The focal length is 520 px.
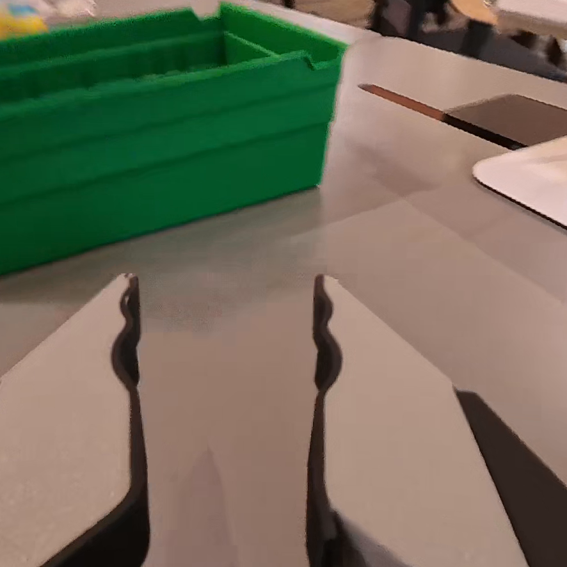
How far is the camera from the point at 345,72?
2.221 ft

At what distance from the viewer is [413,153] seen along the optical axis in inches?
18.77

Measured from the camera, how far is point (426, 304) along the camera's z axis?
307mm

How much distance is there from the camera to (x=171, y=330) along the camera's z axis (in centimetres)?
28.7

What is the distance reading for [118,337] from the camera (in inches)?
4.01

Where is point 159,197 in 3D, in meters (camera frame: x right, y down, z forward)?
(-0.086, -0.057, 0.354)

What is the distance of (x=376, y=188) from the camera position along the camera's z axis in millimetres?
425

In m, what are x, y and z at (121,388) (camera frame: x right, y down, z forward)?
(-0.030, 0.019, 0.089)

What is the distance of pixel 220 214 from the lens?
392 mm

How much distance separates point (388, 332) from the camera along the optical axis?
0.111m

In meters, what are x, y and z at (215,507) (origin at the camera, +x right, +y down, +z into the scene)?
(-0.028, 0.092, 0.201)

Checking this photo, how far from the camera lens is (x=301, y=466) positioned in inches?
8.55
